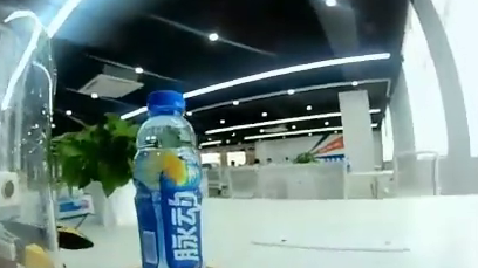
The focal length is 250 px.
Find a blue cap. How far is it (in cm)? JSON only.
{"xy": [163, 101], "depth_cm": 23.6}
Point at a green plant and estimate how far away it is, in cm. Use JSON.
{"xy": [87, 156], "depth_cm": 58.3}
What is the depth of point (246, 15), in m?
2.64
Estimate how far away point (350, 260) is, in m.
0.31
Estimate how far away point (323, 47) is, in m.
3.13
